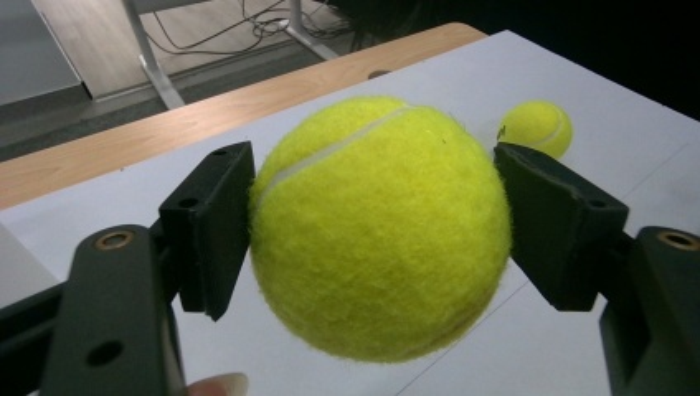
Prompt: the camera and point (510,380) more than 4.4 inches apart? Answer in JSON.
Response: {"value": true}

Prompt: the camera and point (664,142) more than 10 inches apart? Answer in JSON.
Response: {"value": true}

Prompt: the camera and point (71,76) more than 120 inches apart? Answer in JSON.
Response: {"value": false}

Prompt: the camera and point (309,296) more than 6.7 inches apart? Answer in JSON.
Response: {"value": false}

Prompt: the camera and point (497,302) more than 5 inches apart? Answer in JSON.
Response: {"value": true}

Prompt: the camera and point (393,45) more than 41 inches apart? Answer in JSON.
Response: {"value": false}

